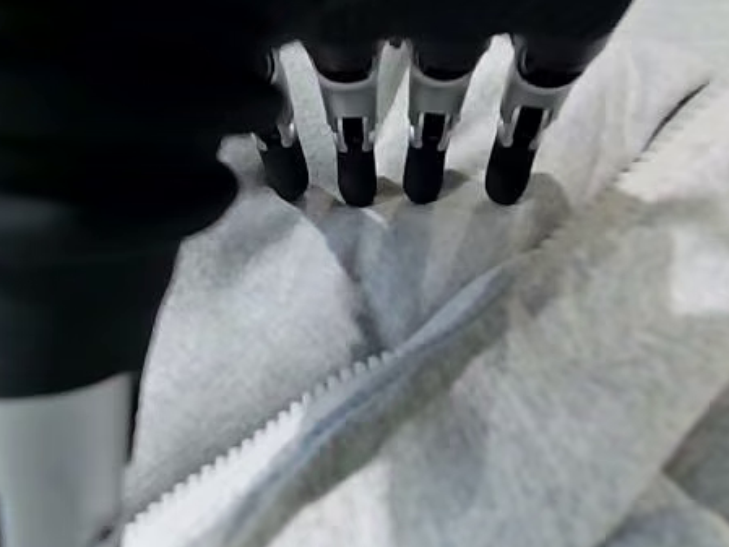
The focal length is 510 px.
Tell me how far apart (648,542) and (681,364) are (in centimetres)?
4.5

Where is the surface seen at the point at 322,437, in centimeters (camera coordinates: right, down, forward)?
(-1.0, 3.9, 12.0)

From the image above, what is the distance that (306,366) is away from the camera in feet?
0.466

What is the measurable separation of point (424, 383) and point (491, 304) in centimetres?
2.8

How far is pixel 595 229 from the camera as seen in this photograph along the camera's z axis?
0.473ft

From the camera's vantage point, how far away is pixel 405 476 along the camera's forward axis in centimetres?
11.4

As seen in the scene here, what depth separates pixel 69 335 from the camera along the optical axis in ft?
0.176

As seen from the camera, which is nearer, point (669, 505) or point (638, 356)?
point (669, 505)

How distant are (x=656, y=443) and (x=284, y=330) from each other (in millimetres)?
97

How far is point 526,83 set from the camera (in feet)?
0.408

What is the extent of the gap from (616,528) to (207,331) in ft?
0.377

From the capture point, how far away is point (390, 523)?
0.109 meters

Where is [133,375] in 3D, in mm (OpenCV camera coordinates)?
(-29, 13, 64)

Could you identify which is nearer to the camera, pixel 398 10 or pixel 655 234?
pixel 398 10

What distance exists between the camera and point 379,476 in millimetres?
115

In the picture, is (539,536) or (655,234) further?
(655,234)

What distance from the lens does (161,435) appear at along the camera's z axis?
13.8cm

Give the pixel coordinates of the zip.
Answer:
(364,382)
